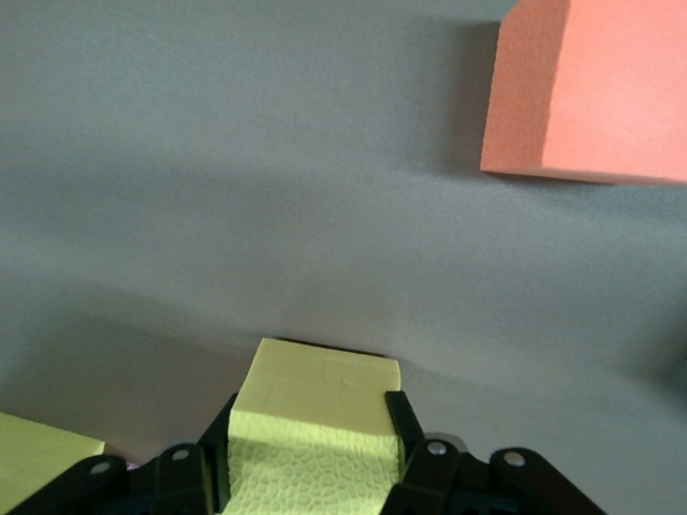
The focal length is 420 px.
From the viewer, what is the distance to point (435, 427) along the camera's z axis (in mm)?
200

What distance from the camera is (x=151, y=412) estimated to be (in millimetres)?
200

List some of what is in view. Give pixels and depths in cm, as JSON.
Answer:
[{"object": "yellow matte foam cube", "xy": [318, 413], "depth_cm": 12.7}]

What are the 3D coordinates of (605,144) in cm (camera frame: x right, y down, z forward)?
(7.4, -3.3, 11.7)

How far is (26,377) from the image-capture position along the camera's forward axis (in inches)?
7.76

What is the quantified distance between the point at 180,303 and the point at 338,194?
0.286ft

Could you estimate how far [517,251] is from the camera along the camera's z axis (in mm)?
183

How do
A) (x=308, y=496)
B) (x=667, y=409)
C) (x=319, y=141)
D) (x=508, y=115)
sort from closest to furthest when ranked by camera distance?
(x=308, y=496), (x=508, y=115), (x=319, y=141), (x=667, y=409)

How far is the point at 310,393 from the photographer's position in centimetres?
13.9

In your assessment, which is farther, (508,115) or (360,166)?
(360,166)

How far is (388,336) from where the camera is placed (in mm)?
191

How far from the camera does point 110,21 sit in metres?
0.167

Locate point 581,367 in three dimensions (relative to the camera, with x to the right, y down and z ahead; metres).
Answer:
(0.110, 0.051, 0.193)

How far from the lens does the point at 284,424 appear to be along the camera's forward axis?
12.1 cm

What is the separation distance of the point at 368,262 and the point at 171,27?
12.6 centimetres

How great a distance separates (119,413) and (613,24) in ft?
0.806

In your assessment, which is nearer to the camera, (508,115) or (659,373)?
(508,115)

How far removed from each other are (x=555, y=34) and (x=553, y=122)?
25mm
